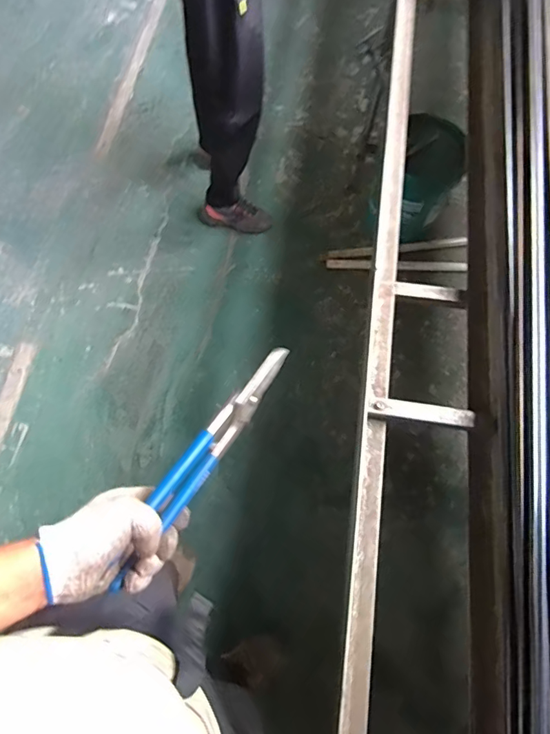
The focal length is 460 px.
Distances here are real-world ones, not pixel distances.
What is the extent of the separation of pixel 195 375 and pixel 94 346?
0.384m

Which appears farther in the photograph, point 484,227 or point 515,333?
point 484,227

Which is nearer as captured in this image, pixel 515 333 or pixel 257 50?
pixel 515 333

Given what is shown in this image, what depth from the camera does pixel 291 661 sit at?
132.3 centimetres

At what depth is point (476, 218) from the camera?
2.902 feet

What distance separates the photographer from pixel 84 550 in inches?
16.82

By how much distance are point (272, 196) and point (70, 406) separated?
1.161 meters

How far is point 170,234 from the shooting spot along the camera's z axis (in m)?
1.844

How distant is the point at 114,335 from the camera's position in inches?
66.31

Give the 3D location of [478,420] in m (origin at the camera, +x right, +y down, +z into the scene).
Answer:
(0.304, 0.080, 0.690)

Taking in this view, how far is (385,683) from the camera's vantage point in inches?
55.98

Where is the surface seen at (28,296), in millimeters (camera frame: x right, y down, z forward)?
(-934, -267, 1747)

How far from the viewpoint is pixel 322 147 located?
202.7 centimetres

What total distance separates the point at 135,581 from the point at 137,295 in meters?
1.404

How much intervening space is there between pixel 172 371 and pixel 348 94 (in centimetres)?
157.4

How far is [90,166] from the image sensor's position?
1.970 meters

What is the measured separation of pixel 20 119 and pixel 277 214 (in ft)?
4.158

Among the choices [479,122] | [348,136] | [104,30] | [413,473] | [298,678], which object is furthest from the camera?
[104,30]

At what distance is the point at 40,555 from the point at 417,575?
1.357 metres

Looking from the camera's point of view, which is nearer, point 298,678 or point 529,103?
point 529,103

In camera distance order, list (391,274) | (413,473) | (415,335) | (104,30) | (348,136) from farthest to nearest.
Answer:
(104,30), (348,136), (415,335), (413,473), (391,274)

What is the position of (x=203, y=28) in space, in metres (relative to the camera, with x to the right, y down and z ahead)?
(-0.214, -1.009, 1.376)

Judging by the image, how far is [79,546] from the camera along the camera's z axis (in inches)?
16.85
